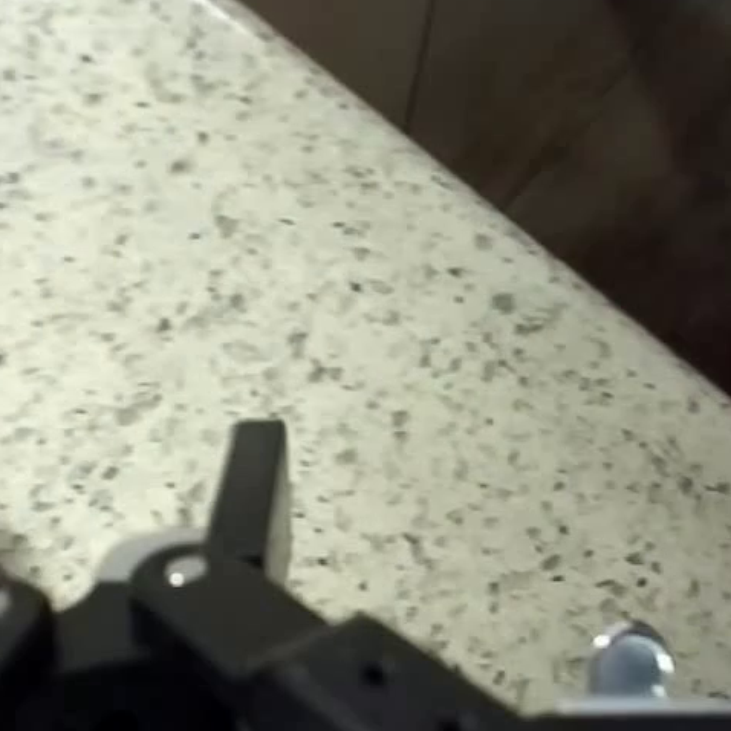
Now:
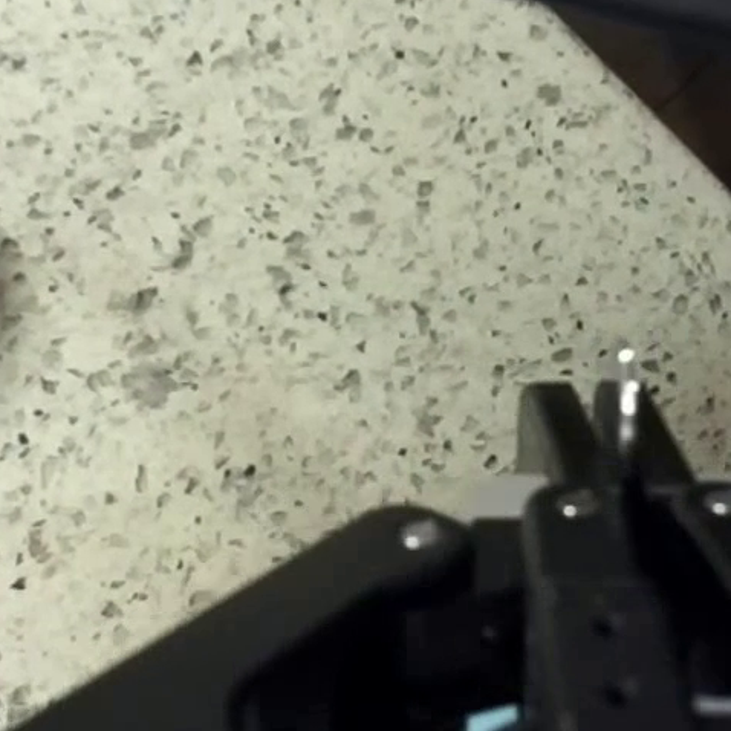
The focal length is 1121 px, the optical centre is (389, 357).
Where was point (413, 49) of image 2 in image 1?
[368, 280]
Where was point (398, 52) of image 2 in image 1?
[354, 285]
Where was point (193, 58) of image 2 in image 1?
[162, 325]
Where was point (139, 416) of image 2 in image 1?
hidden
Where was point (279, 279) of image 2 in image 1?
hidden
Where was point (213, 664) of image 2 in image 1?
on the gripper
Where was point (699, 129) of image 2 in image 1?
[655, 95]
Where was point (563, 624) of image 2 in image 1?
on the gripper
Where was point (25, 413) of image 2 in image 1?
hidden
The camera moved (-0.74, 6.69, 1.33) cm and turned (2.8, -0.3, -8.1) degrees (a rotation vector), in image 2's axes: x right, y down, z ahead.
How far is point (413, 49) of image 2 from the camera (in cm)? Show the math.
Match in image 1: (368, 280)
Lens distortion: small
Without the rotation = (368, 280) rotated by (-2.8, 0.3, 8.1) degrees = (381, 333)
Disparity in y = 333 - 49 = 284 px
Pixels from centre = 333 - 357 = -24 px
Depth = (focal length * move down - pixels from centre * move ahead) / disparity = (1121 * 6.69 - (-24) * 1.33) / 284 = (7499.49 - (-31.92)) / 284 = 7531.41 / 284 = 26.5 cm
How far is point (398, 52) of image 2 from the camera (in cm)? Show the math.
Match in image 1: (354, 285)
Lens distortion: small
Without the rotation = (354, 285) rotated by (-2.8, 0.3, 8.1) degrees = (367, 336)
Disparity in y = 336 - 52 = 284 px
Pixels from centre = 336 - 357 = -21 px
Depth = (focal length * move down - pixels from centre * move ahead) / disparity = (1121 * 6.69 - (-21) * 1.33) / 284 = (7499.49 - (-27.93)) / 284 = 7527.42 / 284 = 26.5 cm
